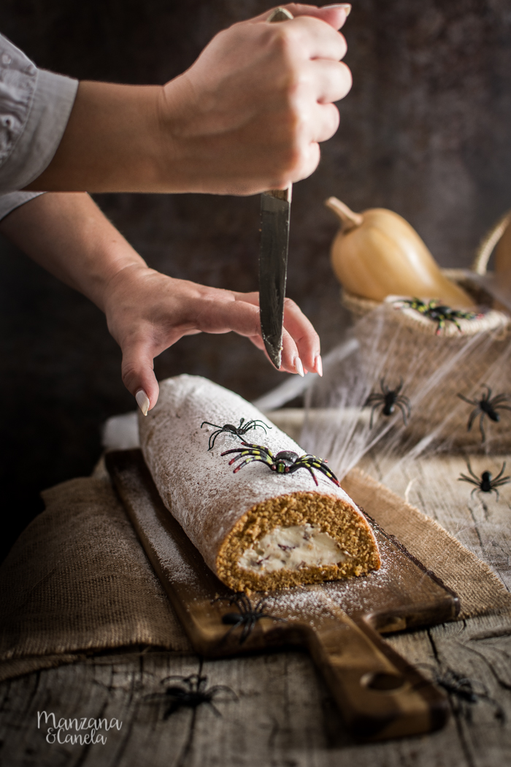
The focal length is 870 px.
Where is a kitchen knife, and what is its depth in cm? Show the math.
Pixel: (274, 253)
Edges: (271, 361), (280, 8)
Size in the image = sqrt((280 - 271)^2 + (361 - 8)^2) = 353 px
Actual size: about 19.6 cm
Distance from the camera = focal length * actual size / size in the image = 870 * 19.6 / 353 = 48.3 cm
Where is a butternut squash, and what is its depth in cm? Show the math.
Pixel: (387, 258)
Edges: (325, 203), (472, 307)
Size in the image = sqrt((472 - 325)^2 + (307 - 203)^2) = 180 px
Actual size: about 16.4 cm
Distance from the camera = focal length * actual size / size in the image = 870 * 16.4 / 180 = 79.3 cm
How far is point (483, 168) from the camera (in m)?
1.01
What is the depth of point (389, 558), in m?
0.53
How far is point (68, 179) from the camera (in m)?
0.44
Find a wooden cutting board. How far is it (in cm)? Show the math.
Pixel: (306, 616)
Edges: (106, 462), (447, 702)
Size in the image = sqrt((447 - 106)^2 + (702 - 462)^2) = 417 px
Actual size: about 22.9 cm
Distance from the camera = focal length * actual size / size in the image = 870 * 22.9 / 417 = 47.8 cm
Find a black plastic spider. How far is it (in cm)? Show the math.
Pixel: (281, 460)
Edges: (223, 453), (336, 477)
Size in the image = sqrt((336 - 223)^2 + (477 - 453)^2) = 116 px
Actual size: about 7.0 cm
Distance from the camera = focal length * actual size / size in the image = 870 * 7.0 / 116 = 52.5 cm
